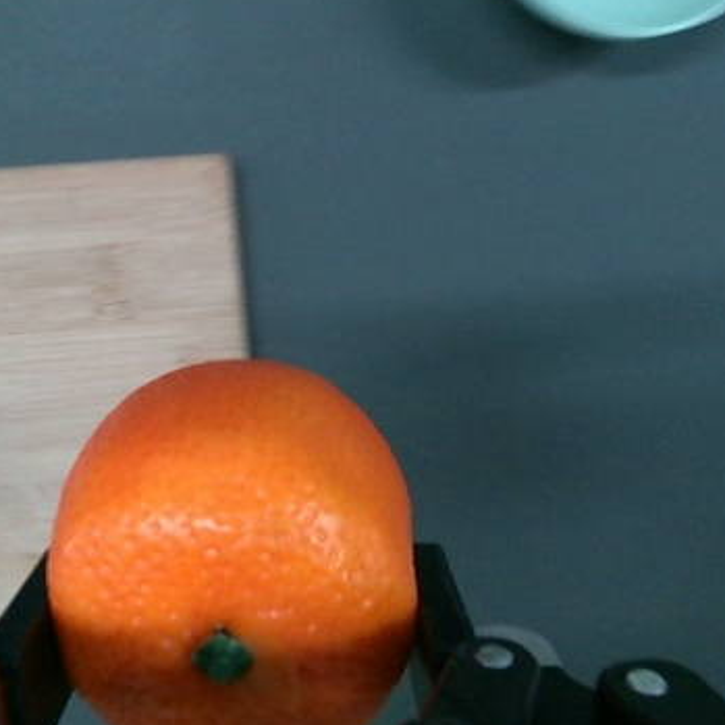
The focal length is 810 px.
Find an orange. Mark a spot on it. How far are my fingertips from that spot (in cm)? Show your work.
Where the fingertips would meet: pixel (246, 616), depth: about 16.4 cm
Orange: pixel (233, 574), depth: about 12.2 cm
Forward = object depth - fingertip depth = 12.2 - 16.4 = -4.2 cm
Right of the fingertips: about 0.1 cm
Down from the fingertips: about -2.2 cm
Distance = sqrt(forward^2 + right^2 + down^2) = sqrt((-4.2)^2 + 0.1^2 + (-2.2)^2) = 4.7 cm
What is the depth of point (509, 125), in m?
0.368
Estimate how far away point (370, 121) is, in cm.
36.4
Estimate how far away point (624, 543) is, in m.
0.428
